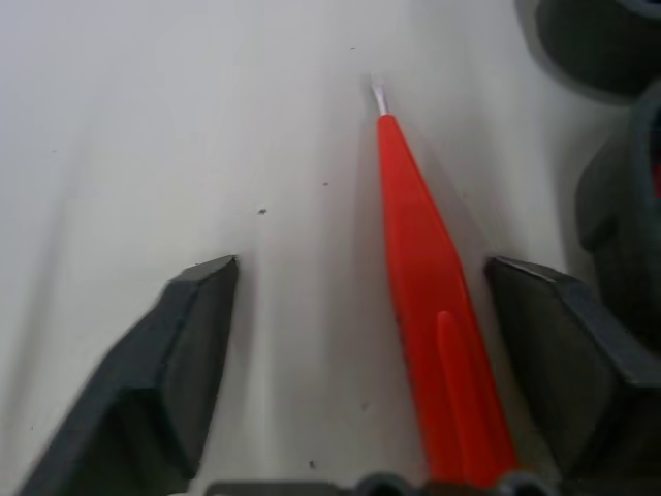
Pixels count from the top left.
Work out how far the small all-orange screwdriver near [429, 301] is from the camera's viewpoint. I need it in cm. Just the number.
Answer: 9.2
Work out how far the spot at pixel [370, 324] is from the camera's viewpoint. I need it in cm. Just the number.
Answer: 9.6
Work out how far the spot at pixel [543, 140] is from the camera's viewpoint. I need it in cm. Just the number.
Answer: 11.1
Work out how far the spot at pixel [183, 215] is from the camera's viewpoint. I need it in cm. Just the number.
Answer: 10.9
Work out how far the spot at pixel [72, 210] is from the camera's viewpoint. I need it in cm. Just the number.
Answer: 11.1
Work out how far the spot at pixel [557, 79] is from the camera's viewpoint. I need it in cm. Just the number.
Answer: 11.7
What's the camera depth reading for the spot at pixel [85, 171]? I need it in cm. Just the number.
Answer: 11.5
